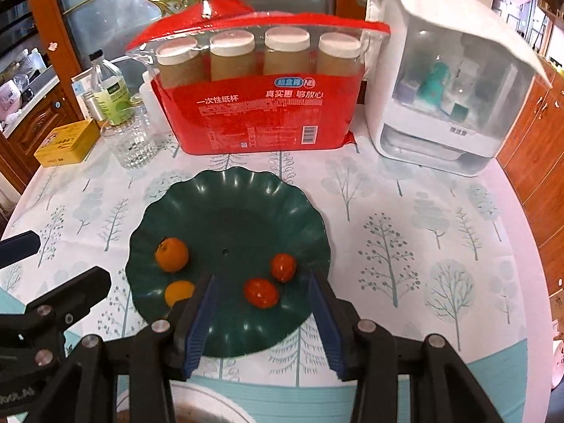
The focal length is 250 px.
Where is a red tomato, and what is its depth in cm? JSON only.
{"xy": [260, 292], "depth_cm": 23.7}
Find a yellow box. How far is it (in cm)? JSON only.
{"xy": [67, 145], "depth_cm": 39.6}
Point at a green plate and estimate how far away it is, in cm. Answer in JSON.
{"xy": [235, 218], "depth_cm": 31.5}
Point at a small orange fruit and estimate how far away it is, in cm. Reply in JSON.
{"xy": [172, 256], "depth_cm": 26.1}
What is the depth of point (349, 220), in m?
0.312
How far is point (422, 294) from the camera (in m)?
0.247
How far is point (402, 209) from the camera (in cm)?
31.6
